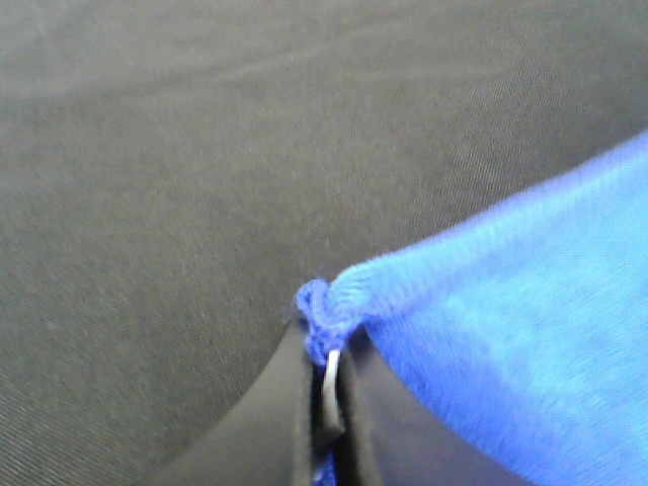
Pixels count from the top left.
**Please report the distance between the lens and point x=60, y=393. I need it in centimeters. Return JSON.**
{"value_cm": 24.4}

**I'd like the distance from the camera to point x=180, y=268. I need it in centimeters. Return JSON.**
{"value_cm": 28.0}

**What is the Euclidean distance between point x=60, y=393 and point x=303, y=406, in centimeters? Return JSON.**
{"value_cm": 21.1}

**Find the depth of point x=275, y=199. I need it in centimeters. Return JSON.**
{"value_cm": 30.1}

